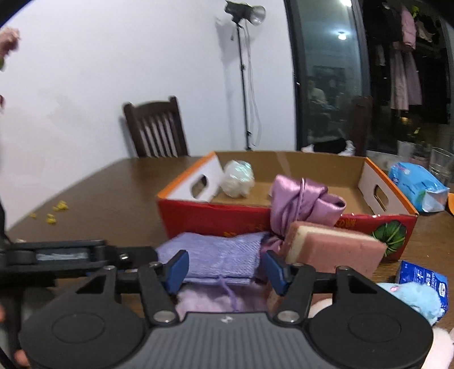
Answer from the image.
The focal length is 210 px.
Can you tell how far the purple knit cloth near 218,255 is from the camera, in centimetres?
18.4 cm
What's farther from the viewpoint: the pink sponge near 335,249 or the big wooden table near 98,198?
The big wooden table
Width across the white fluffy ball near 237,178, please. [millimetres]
57 mm
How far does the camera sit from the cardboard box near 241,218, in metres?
0.232 m
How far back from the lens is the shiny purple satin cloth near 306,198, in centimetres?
16.1 cm
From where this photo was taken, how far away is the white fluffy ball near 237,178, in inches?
14.3 in
